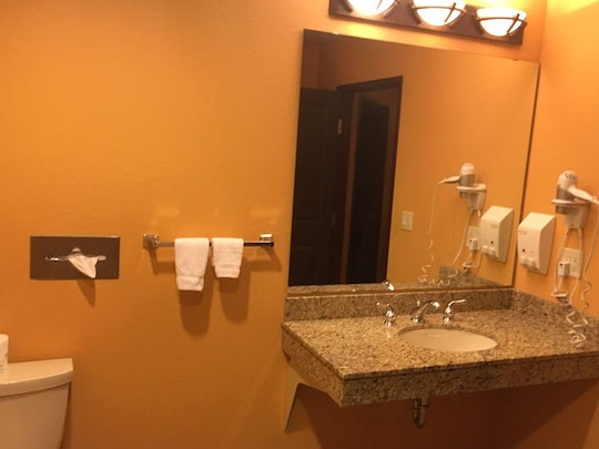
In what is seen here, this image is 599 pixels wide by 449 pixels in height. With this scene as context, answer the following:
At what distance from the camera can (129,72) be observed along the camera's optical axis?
6.29 feet

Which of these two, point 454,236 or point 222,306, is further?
point 454,236

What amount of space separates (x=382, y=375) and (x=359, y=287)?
1.98 ft

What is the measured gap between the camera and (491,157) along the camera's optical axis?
247cm

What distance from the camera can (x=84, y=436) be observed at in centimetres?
203

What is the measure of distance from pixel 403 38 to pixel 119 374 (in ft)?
5.22

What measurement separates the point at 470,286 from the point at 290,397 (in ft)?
2.97

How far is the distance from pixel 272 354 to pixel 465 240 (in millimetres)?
968

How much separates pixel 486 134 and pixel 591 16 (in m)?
0.58

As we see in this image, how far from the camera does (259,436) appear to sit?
7.37ft

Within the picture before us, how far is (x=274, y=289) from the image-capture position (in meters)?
2.17

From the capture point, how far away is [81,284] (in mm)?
1949

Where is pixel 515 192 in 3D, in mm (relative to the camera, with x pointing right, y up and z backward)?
(916, 137, -2486)

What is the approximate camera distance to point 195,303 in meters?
2.08

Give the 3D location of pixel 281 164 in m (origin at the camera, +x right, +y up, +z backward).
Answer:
(-0.06, 0.21, -2.12)

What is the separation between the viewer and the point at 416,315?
2289 mm

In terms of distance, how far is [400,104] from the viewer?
91.4 inches

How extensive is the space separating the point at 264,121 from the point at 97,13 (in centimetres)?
62

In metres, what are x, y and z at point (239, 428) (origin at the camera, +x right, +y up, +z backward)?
(-0.23, -0.77, -2.21)

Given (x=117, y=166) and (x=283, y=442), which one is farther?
(x=283, y=442)
